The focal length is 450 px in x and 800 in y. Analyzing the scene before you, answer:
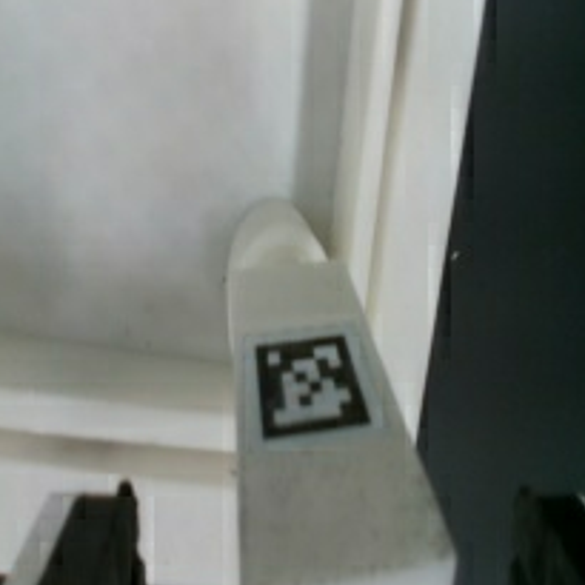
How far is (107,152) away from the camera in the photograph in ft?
0.472

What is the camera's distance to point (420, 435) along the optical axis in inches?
7.24

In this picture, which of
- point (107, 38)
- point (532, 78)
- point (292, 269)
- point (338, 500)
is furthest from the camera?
point (532, 78)

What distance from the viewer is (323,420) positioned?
0.264ft

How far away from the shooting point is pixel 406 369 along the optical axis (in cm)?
14.5

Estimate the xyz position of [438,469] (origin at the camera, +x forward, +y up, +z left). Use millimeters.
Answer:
(188, -41, -61)

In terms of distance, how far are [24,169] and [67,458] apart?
5.3 centimetres

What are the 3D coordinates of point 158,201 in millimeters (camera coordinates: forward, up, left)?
(149, 17, 44)

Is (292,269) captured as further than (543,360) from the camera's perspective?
No

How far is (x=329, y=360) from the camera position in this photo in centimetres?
9.2

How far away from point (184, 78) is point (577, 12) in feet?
0.482

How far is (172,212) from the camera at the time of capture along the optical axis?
15.1cm

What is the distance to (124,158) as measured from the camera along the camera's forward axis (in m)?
0.145

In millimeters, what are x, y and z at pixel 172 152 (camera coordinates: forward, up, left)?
(148, 26, 39)

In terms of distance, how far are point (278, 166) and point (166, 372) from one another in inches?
2.11

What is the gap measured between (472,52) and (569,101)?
0.069 m

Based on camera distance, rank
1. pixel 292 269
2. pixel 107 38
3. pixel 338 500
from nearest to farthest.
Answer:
pixel 338 500
pixel 292 269
pixel 107 38

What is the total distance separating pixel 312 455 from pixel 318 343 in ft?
0.072

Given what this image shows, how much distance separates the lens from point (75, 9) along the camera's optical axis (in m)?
0.137

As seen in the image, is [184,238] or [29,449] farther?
[184,238]

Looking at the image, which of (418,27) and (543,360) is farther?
(543,360)

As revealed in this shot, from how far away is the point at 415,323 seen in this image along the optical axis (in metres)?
0.143

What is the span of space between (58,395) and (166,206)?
46 mm
